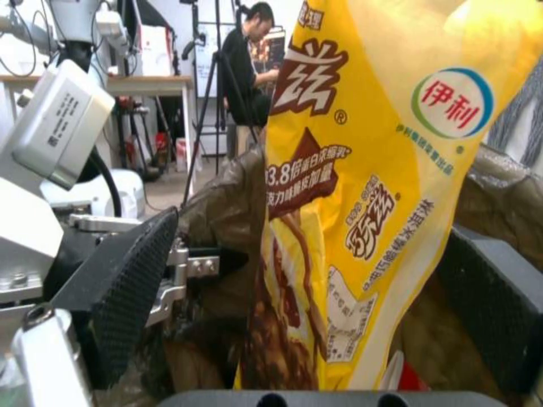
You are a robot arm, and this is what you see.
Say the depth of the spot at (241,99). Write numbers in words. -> One hundred ninety-eight centimetres.
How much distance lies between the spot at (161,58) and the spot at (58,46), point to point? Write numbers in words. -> Sixty-eight centimetres.
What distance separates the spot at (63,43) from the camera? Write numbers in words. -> One hundred thirty-eight centimetres.
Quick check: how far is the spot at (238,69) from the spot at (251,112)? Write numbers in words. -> Twenty-four centimetres.
